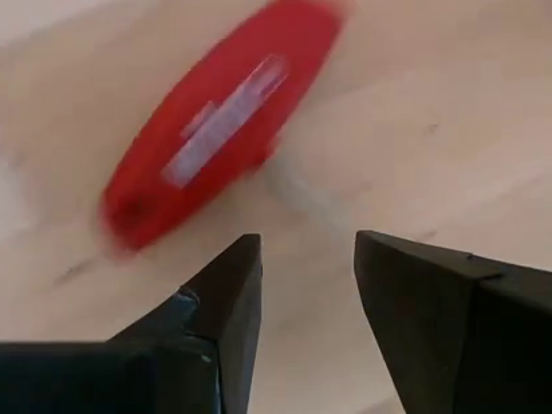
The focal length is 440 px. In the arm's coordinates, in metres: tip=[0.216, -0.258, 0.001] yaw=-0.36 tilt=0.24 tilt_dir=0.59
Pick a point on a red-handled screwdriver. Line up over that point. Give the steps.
Red-handled screwdriver: pixel (219, 119)
Where the gripper would land: (298, 239)
Error right in the image ~ -0.021 m
Error up in the image ~ 0.034 m
Image right, in the arm's axes = (cos(yaw), sin(yaw)) = (cos(-0.36), sin(-0.36)) = (0.936, -0.352)
Image up, in the arm's axes = (-sin(yaw), cos(yaw)) = (0.352, 0.936)
Move = error right * image right + error up * image up = -0.021 * (0.936, -0.352) + 0.034 * (0.352, 0.936) = (-0.008, 0.039) m
Target = tip + move = (0.216, -0.258) + (-0.008, 0.039) = (0.208, -0.219) m
Distance to move = sqrt((-0.008)**2 + 0.039**2) = 0.040 m
Lined up before the move (within 0.02 m)? 0.040 >= 0.02, so no
